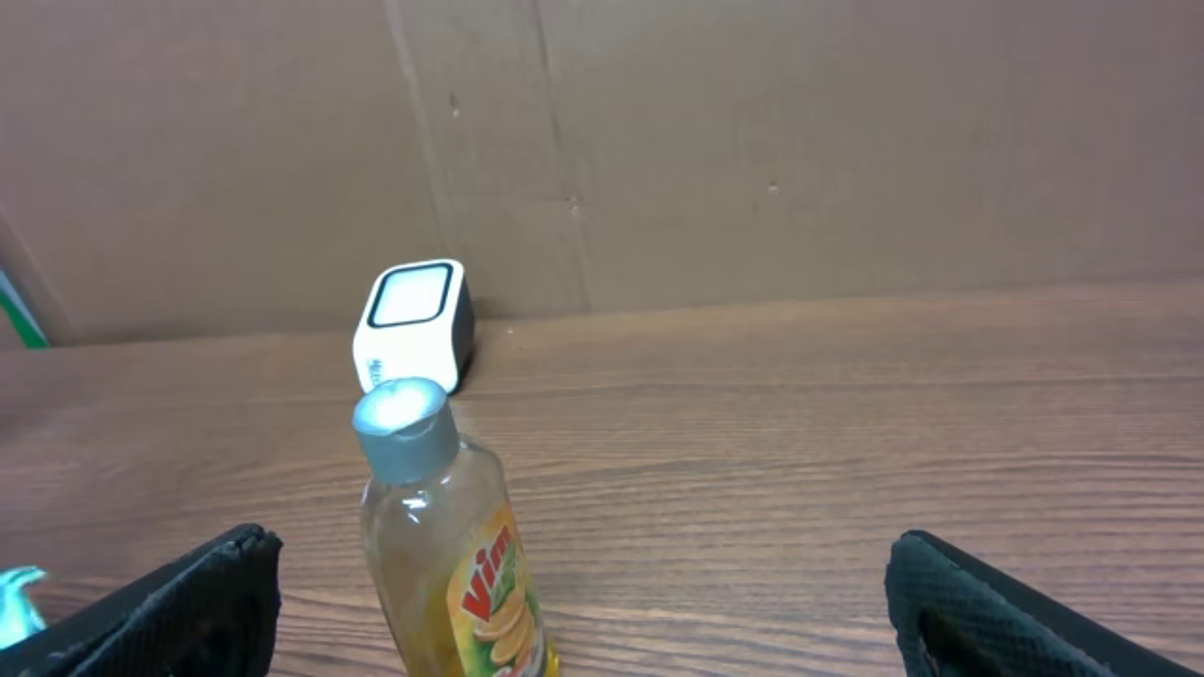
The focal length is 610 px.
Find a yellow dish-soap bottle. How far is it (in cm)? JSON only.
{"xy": [441, 533], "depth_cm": 21.2}
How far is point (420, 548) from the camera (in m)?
0.21
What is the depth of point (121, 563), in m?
0.40
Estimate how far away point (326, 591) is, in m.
0.35
